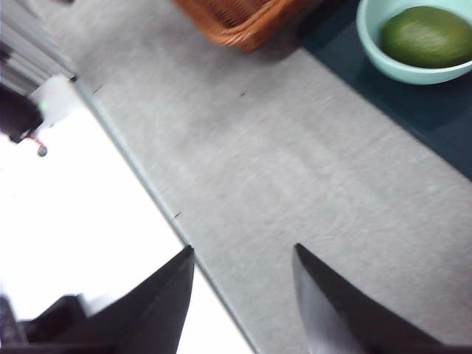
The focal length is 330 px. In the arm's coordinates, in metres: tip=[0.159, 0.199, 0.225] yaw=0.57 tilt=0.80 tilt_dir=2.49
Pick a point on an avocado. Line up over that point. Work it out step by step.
Avocado: pixel (424, 35)
Spot straight below the gripper: (313, 286)
Error right in the image ≈ 0.115 m
Error up in the image ≈ 0.201 m
Image right, in the arm's axes = (cos(yaw), sin(yaw)) = (cos(0.57), sin(0.57)) = (0.842, 0.540)
Image up, in the arm's axes = (-sin(yaw), cos(yaw)) = (-0.540, 0.842)
Move = error right * image right + error up * image up = 0.115 * (0.842, 0.540) + 0.201 * (-0.540, 0.842) = (-0.012, 0.231) m
Target = tip + move = (0.159, 0.199) + (-0.012, 0.231) = (0.147, 0.430) m
Length of the move = sqrt((-0.012)^2 + 0.231^2) = 0.231 m
Lined up already (within 0.02 m)? 0.231 >= 0.02, so no
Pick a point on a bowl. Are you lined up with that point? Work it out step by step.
Bowl: pixel (383, 55)
Spot straight below the gripper: (313, 286)
Error right in the image ≈ 0.080 m
Error up in the image ≈ 0.188 m
Image right, in the arm's axes = (cos(yaw), sin(yaw)) = (cos(0.57), sin(0.57)) = (0.842, 0.540)
Image up, in the arm's axes = (-sin(yaw), cos(yaw)) = (-0.540, 0.842)
Move = error right * image right + error up * image up = 0.080 * (0.842, 0.540) + 0.188 * (-0.540, 0.842) = (-0.034, 0.201) m
Target = tip + move = (0.159, 0.199) + (-0.034, 0.201) = (0.125, 0.400) m
Length of the move = sqrt((-0.034)^2 + 0.201^2) = 0.204 m
Lined up (within 0.02 m)? 0.204 >= 0.02, so no
